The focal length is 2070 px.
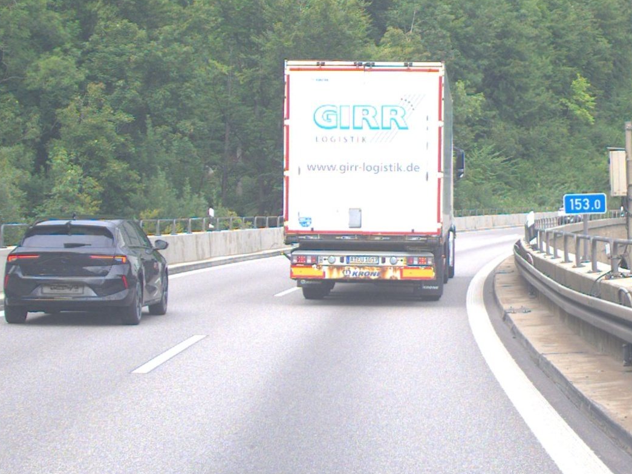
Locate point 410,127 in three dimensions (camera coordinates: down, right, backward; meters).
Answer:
(-1.68, 1.46, -32.17)

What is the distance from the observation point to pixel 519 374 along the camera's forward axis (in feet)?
63.3

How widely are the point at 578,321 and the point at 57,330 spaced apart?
6445 mm

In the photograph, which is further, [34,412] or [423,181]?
[423,181]

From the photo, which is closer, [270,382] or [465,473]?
[465,473]

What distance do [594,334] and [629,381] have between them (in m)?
6.52

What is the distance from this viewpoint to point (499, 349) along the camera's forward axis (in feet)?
75.2

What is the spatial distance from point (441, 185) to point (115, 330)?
838cm

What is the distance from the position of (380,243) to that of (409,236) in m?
3.82

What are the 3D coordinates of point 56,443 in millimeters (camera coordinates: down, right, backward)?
(1337, -1692, -13522)

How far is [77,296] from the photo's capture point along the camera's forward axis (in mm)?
25879

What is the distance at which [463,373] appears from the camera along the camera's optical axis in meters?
19.5

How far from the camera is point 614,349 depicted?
20750 millimetres

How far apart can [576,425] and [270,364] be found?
6004mm

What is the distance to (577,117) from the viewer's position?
26.8 metres

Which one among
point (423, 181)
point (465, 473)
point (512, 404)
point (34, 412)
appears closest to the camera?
point (465, 473)

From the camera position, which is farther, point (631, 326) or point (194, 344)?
point (194, 344)

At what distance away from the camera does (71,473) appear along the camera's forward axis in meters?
12.0

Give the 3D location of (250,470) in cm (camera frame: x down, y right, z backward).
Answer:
(138, -39, -1229)

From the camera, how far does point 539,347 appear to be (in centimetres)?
2309

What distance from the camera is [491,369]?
20067 millimetres

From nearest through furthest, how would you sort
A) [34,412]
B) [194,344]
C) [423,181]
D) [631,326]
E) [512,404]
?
[34,412]
[512,404]
[631,326]
[194,344]
[423,181]

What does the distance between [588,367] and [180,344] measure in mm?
6062
